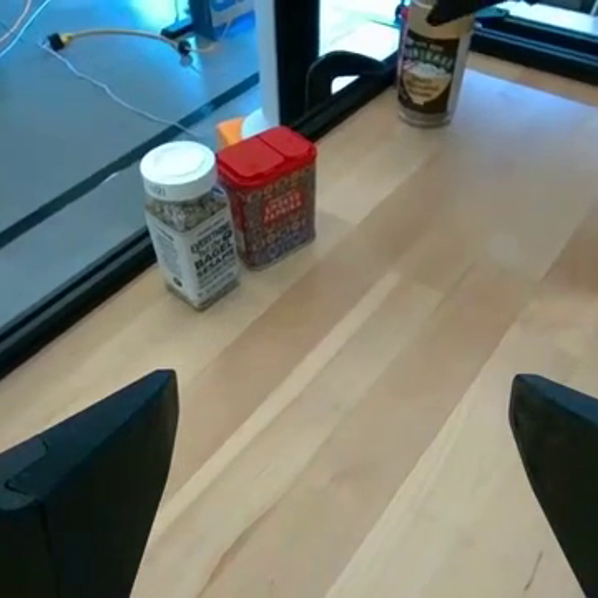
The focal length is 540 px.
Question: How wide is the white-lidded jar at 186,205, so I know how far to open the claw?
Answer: 2 inches

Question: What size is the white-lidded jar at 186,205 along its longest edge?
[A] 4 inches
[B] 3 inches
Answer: A

